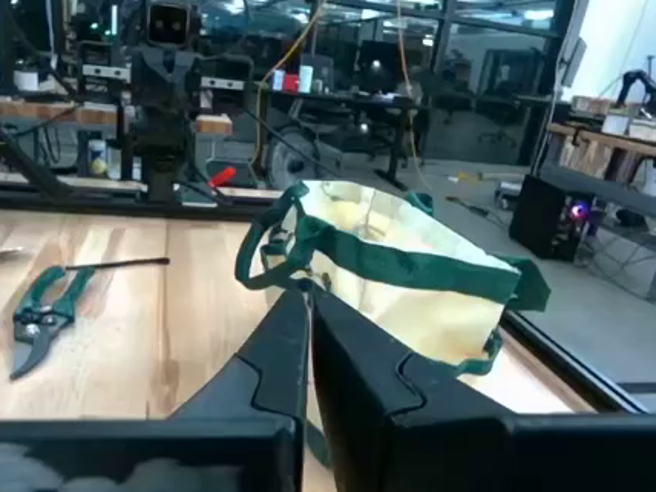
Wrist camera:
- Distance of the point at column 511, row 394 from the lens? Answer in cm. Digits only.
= 43.6
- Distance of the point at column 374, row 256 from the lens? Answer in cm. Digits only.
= 26.8
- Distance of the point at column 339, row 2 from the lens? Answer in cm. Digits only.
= 436.7
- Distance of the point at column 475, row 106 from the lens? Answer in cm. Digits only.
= 512.7
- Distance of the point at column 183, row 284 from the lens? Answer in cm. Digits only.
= 51.6
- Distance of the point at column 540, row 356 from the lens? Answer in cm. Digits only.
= 50.3
